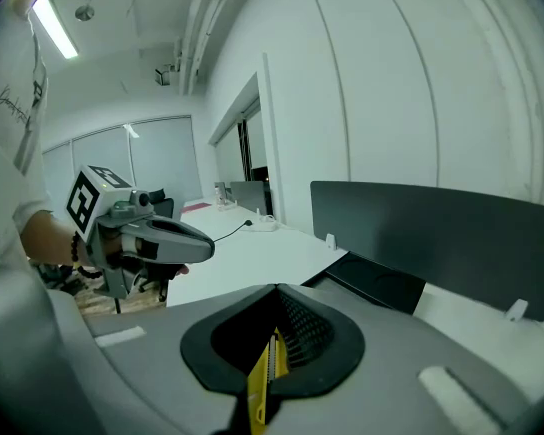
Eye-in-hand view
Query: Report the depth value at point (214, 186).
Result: 283.4 cm
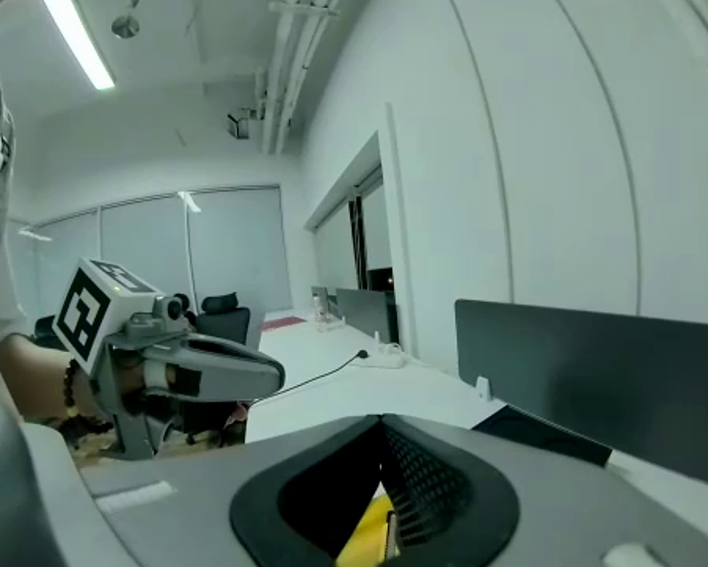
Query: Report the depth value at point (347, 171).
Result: 150.3 cm
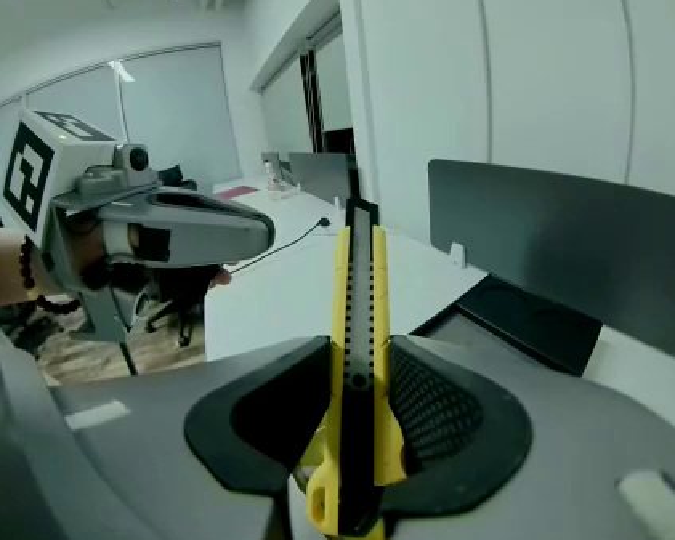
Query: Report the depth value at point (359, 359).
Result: 12.2 cm
